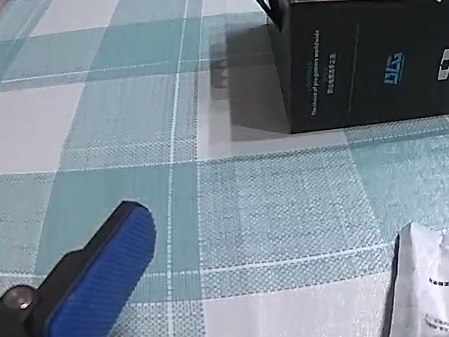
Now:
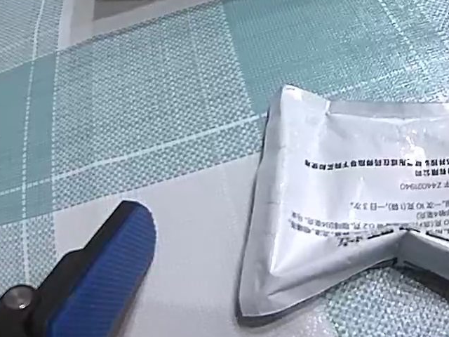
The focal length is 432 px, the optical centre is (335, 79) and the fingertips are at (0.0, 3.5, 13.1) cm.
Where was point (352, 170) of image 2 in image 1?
out of view
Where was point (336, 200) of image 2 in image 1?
out of view
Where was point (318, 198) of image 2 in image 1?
[440, 305]
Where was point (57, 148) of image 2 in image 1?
[205, 246]
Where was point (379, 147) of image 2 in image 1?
out of view
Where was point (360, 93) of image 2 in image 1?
out of view
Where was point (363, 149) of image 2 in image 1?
out of view
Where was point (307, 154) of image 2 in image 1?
[430, 274]
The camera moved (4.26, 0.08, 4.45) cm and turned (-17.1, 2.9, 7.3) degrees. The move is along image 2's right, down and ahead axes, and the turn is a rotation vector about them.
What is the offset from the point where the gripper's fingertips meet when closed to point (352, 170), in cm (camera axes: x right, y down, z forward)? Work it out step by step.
Match in image 1: out of view, so can't triangulate
Depth by eye ≈ 11.9 cm
Right of the camera = (x − centre x) × depth / focal length = (352 − 335) × 11.9 / 432 = 0.5 cm
Down from the camera = (y − centre y) × depth / focal length = (170 − 79) × 11.9 / 432 = 2.5 cm
Offset = (right, down, depth) − fingertips = (0.5, 2.5, 11.9) − (0.0, 3.5, 13.1) = (0.5, -1.0, -1.2) cm
Would the fingertips close on that exact spot? maybe
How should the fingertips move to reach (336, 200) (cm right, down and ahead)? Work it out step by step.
Match in image 1: out of view, so can't triangulate
Depth by eye ≈ 11.4 cm
Right of the camera = (x − centre x) × depth / focal length = (336 − 335) × 11.4 / 432 = 0.0 cm
Down from the camera = (y − centre y) × depth / focal length = (200 − 79) × 11.4 / 432 = 3.2 cm
Offset = (right, down, depth) − fingertips = (0.0, 3.2, 11.4) − (0.0, 3.5, 13.1) = (0.0, -0.3, -1.7) cm
Would the fingertips close on that exact spot? yes
